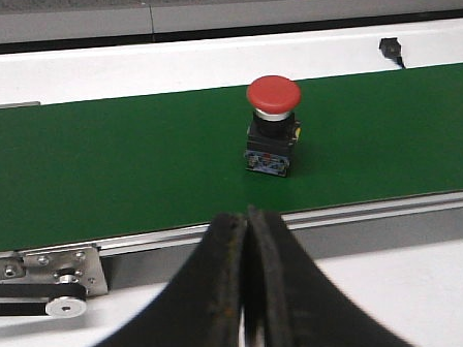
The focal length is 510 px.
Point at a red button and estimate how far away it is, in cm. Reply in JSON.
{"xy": [273, 95], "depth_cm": 34.8}
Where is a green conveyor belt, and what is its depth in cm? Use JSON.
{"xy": [71, 172], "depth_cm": 39.6}
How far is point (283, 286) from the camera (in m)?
0.084
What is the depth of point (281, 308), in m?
0.078
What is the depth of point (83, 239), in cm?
35.4
